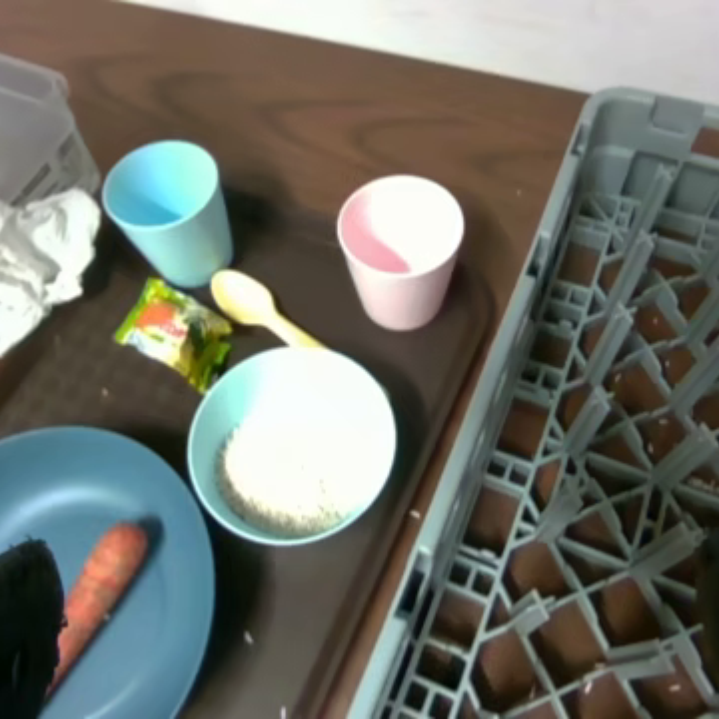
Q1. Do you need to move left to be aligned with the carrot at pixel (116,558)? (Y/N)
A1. Y.

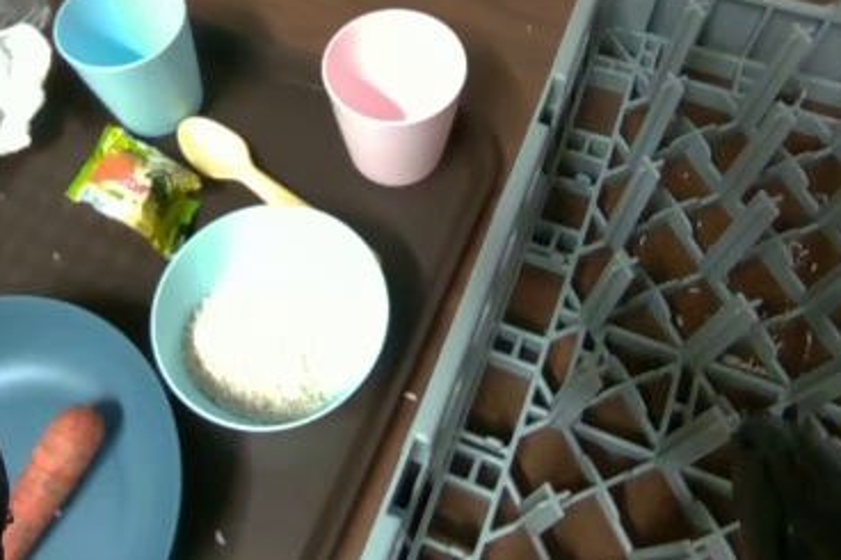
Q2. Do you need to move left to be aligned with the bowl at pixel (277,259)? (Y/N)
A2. Y.

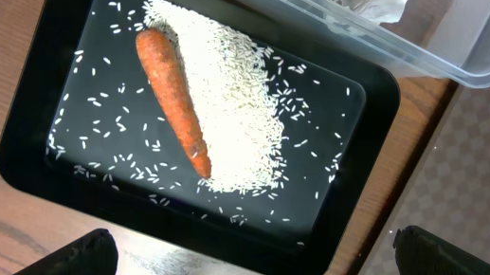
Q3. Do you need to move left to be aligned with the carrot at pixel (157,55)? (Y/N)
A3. Y.

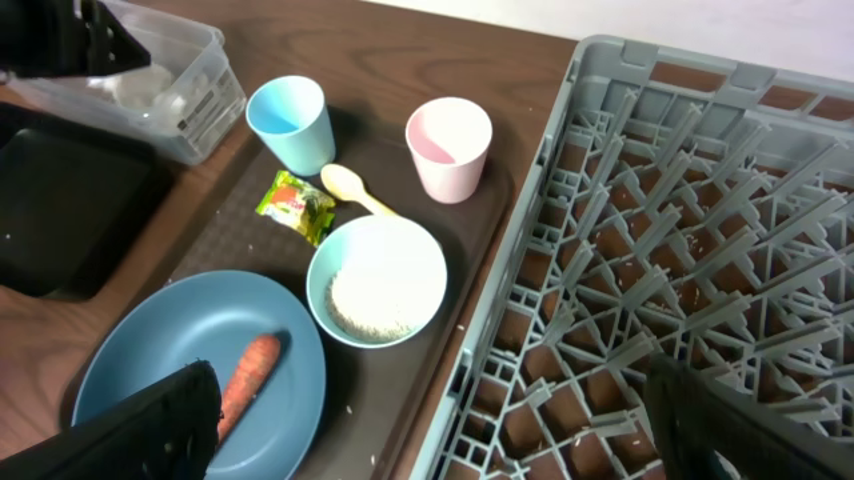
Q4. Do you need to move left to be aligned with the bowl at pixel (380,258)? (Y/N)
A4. Y.

